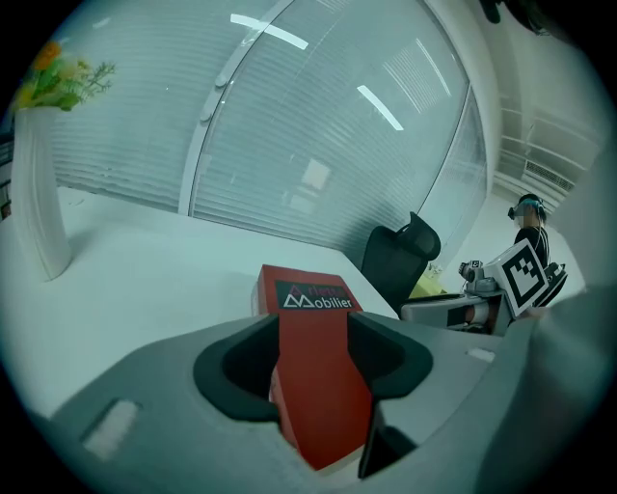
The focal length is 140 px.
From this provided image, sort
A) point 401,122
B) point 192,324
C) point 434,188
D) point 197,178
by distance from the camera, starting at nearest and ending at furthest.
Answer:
point 192,324, point 197,178, point 401,122, point 434,188

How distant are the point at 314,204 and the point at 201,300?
0.458 metres

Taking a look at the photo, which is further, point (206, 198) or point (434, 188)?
point (434, 188)

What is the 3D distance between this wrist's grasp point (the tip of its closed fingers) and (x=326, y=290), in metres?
0.138

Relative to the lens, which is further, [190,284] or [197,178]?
[197,178]

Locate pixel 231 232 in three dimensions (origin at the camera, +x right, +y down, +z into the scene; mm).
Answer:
(-231, -39, 401)

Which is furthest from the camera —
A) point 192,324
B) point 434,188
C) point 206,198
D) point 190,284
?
point 434,188

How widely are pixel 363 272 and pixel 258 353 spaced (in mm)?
634

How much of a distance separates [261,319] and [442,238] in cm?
182.9

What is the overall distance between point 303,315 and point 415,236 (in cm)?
67.2

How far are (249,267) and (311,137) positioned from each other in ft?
1.409

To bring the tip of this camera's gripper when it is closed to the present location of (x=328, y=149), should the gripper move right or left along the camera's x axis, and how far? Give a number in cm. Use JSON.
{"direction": "right", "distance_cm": 5.5}

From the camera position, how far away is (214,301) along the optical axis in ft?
0.682

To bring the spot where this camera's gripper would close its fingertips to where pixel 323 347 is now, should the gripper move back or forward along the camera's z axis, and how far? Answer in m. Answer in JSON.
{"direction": "forward", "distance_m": 0.043}

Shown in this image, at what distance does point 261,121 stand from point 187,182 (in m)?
0.275

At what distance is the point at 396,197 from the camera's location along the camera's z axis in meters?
0.662

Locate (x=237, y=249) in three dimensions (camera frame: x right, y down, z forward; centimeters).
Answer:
(-18.4, 1.1, 35.0)

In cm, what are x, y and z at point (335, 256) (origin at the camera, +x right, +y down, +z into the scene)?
(11.0, 4.6, 60.0)

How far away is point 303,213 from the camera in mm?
535

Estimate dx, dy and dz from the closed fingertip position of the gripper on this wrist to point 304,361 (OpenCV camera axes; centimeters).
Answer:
(-1.4, 7.1, 2.1)

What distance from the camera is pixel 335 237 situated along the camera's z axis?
2.139 feet

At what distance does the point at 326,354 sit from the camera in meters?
0.148

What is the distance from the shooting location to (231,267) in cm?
29.0

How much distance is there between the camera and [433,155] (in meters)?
0.601

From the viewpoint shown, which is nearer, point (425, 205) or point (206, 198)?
point (206, 198)

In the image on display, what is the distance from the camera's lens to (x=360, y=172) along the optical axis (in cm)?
52.4

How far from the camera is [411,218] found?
0.574m
